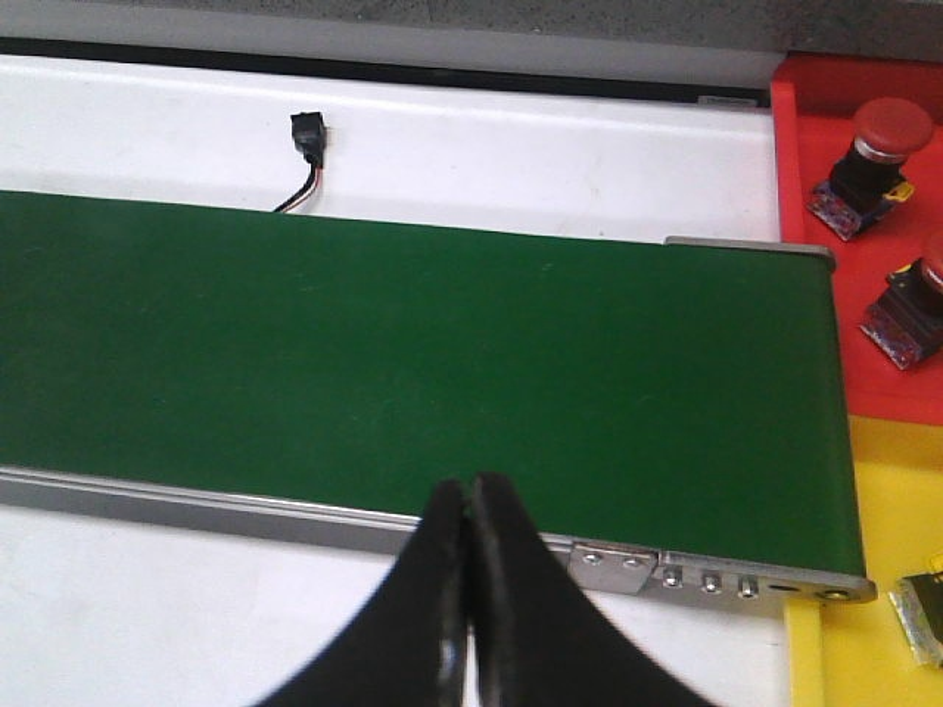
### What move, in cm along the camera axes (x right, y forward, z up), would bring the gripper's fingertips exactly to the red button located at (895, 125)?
(21.8, 26.1, 14.1)

